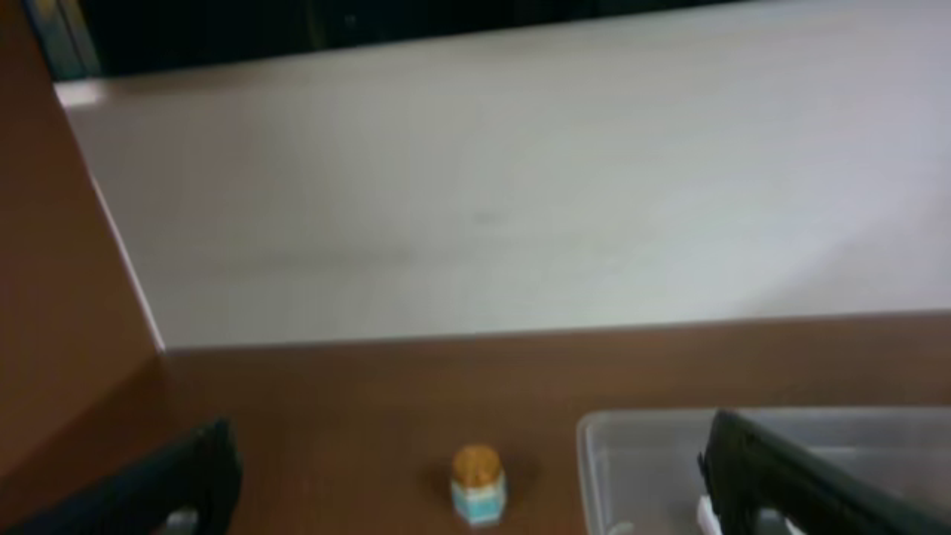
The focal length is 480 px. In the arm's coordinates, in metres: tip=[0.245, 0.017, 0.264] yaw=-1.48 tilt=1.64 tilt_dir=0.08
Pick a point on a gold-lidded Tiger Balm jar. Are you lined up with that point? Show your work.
Gold-lidded Tiger Balm jar: at (477, 465)
Where the gripper would land if lowered straight down: below the image
Error right in the image ≈ -0.018 m
Error up in the image ≈ 0.222 m
Image right, in the arm's axes = (cos(yaw), sin(yaw)) = (cos(-1.48), sin(-1.48)) = (0.091, -0.996)
Image up, in the arm's axes = (-sin(yaw), cos(yaw)) = (0.996, 0.091)
Move = error right × image right + error up × image up = -0.018 × (0.091, -0.996) + 0.222 × (0.996, 0.091) = (0.219, 0.038) m
New position = tip + move = (0.245, 0.017) + (0.219, 0.038) = (0.464, 0.055) m
Length of the move = √(0.219² + 0.038²) = 0.222 m
Lined up (within 0.02 m)? 0.222 ≥ 0.02, so no
